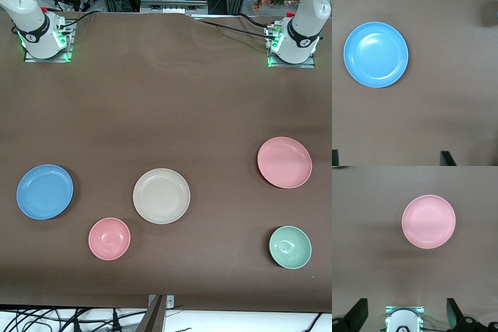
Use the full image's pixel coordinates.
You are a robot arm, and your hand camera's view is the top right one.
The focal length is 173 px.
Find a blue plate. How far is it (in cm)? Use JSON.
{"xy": [375, 54], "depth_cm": 55.0}
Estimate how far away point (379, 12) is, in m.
0.53
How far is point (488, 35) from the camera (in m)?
0.54
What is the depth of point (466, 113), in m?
0.60
